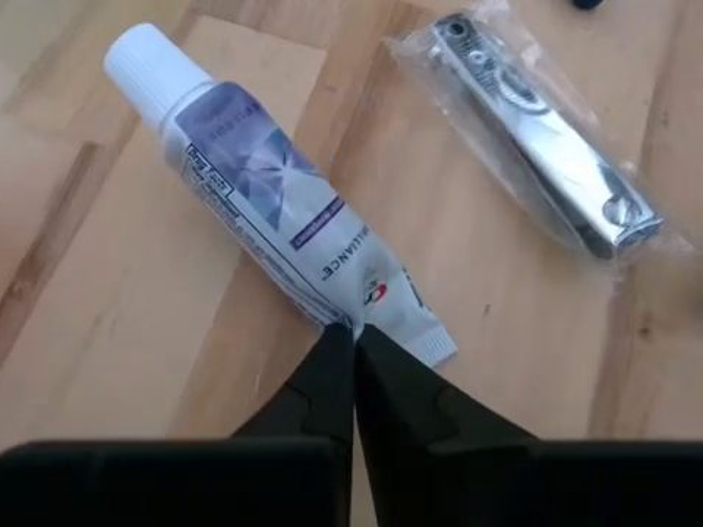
Query: From the spot at (633, 198), how far is the spot at (665, 205)? In cm, please. Number only.
Result: 2.6
Query: Which lies at the greater depth: the spot at (683, 76) or the spot at (271, 267)?
Result: spot at (683, 76)
Query: How far is the spot at (633, 198) from where the picture was taken? In cm, please. Number only.
Result: 11.7
Query: How far is the spot at (435, 394) to the spot at (683, 76)? In cm, please. Number only.
Result: 13.6
Query: checking depth order, the spot at (435, 394) or the spot at (602, 283) nearer the camera?
Result: spot at (435, 394)
Query: Check: the spot at (409, 111) nearer than 30 cm to camera? Answer yes or no.
Result: yes
Query: For this image, determine the depth of the spot at (665, 205). In cm, please. Number only.
Result: 13.5
